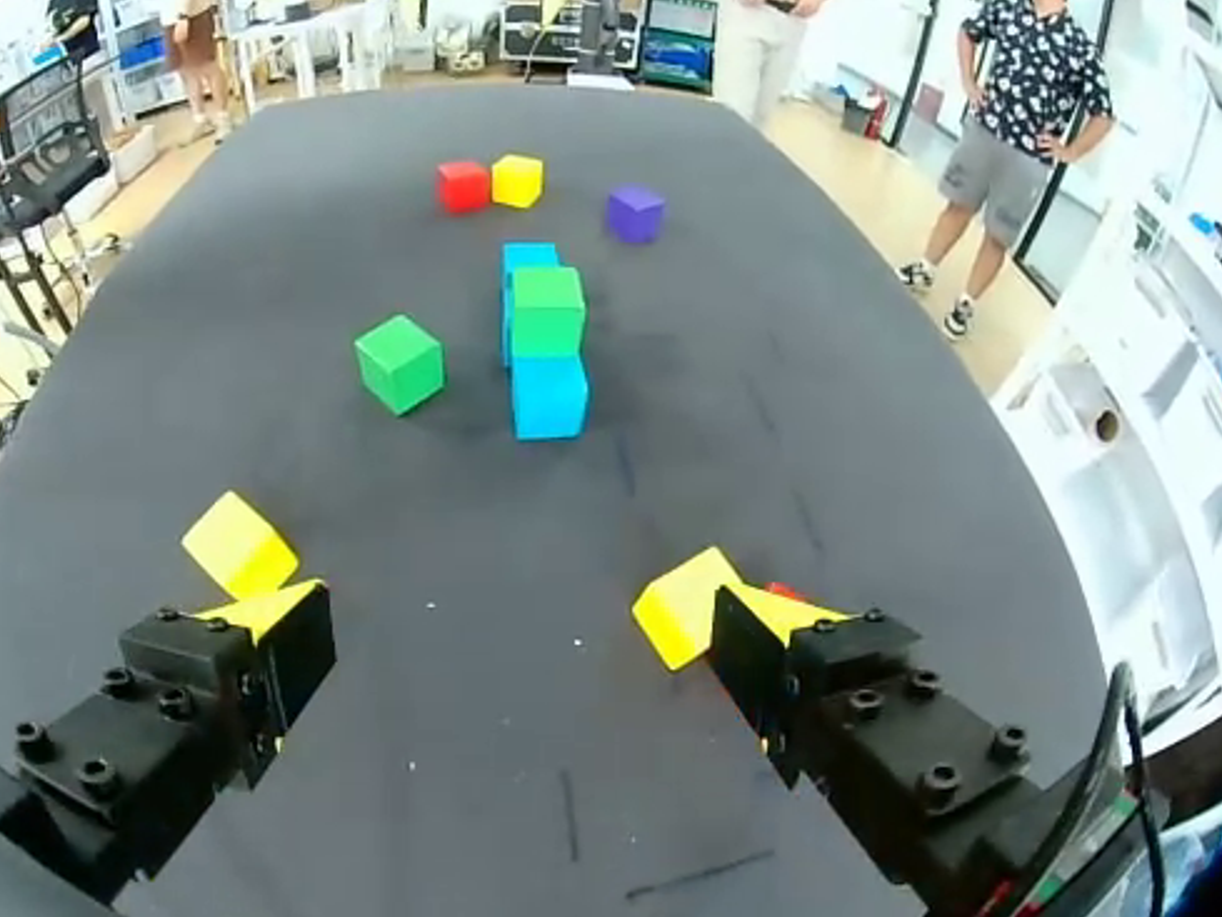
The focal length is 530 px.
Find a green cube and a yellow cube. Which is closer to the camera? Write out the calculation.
Green cube: at (401, 358), depth ≈ 23.2 cm
Yellow cube: at (233, 545), depth ≈ 16.5 cm
Compare the depths: 16.5 < 23.2
Answer: yellow cube
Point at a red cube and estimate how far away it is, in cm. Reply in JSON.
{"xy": [461, 183], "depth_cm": 36.2}
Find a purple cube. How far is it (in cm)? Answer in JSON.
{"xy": [633, 208], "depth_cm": 34.3}
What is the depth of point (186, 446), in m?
0.23
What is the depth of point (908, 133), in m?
3.10
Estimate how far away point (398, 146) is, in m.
0.47
